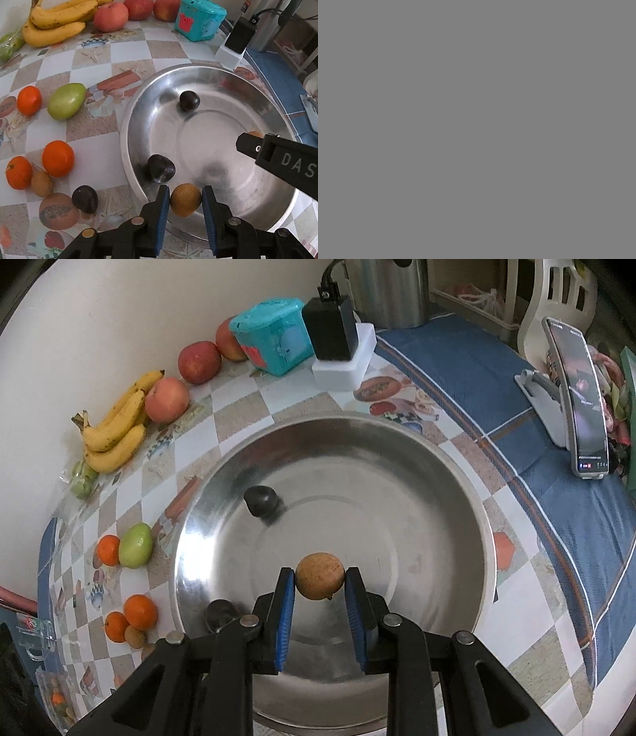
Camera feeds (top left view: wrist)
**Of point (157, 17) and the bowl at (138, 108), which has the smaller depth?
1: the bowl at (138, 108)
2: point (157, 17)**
1

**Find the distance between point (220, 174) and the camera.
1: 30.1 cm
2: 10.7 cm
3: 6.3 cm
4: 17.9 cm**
4

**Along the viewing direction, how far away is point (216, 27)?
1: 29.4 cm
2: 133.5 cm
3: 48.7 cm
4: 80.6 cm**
1

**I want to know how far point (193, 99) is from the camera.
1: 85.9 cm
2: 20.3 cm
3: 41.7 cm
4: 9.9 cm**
2

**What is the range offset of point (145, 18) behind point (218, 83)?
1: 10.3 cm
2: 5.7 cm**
1

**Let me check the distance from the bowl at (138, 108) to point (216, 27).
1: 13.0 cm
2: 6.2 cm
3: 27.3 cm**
3

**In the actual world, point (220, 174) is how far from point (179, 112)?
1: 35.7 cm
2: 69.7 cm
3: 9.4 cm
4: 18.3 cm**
3

